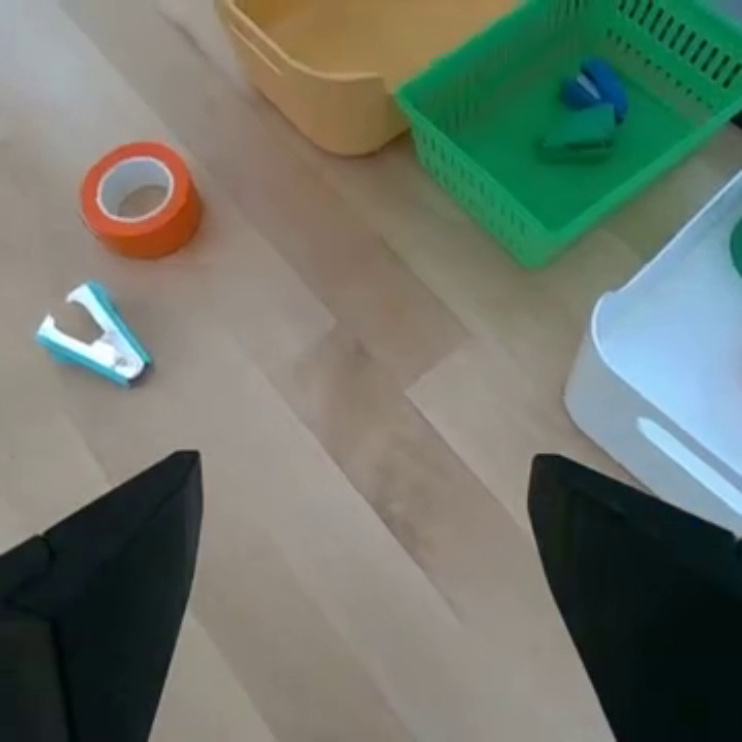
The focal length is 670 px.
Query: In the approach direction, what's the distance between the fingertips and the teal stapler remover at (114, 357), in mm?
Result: 224 mm
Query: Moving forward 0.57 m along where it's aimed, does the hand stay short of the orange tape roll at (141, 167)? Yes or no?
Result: No
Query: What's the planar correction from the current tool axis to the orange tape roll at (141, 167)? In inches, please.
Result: 4.2 in to the left / 1.2 in up
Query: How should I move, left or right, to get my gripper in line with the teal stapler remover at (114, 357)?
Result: Left
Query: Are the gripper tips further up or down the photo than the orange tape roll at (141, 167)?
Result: Down
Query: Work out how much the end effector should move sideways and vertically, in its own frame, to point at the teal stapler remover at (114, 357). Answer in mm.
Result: 110 mm to the left / 59 mm down
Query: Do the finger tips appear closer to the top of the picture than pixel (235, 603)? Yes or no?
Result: Yes
